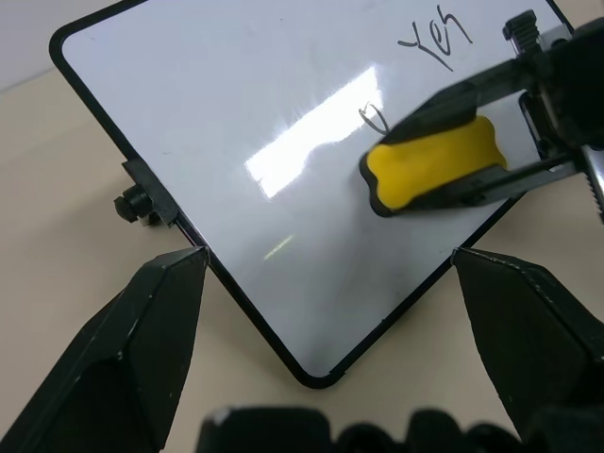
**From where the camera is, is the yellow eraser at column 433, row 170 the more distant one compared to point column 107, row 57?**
yes

